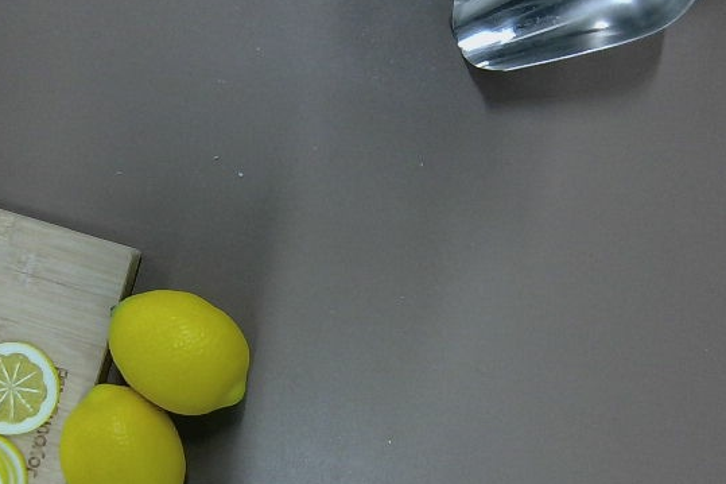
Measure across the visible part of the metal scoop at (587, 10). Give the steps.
Physical size ≈ 13.6 cm
Edges: (453, 10), (686, 10)
Apparent size = 686 - 453 = 233 px
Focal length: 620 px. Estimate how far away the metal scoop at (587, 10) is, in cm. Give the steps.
Distance from the camera = focal length * physical size / apparent size = 620 * 13.6 / 233 = 36.2 cm
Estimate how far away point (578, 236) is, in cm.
40.9
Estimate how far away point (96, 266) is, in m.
0.394
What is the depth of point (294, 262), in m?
0.411
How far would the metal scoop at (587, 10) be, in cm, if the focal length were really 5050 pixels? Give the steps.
Distance from the camera = focal length * physical size / apparent size = 5050 * 13.6 / 233 = 294.8 cm
